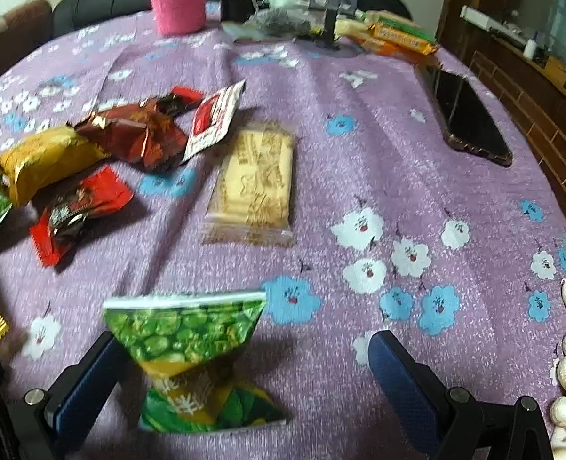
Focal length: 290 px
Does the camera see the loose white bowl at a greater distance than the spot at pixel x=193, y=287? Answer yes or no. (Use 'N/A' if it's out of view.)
N/A
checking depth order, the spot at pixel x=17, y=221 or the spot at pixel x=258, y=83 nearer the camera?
spot at pixel x=17, y=221
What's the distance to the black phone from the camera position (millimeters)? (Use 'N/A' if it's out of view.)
221
